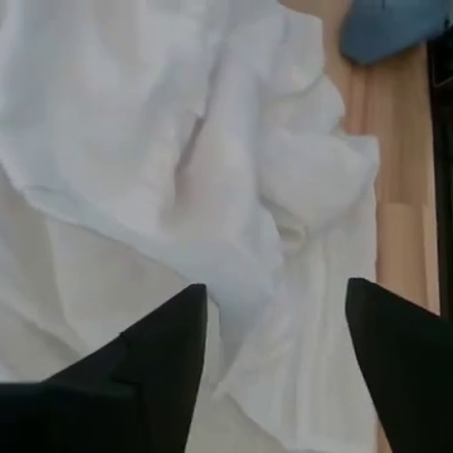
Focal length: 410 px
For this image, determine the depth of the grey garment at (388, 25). 314 mm.
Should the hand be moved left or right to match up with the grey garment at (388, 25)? Right.
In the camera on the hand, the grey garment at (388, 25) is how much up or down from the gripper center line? 98 mm up.
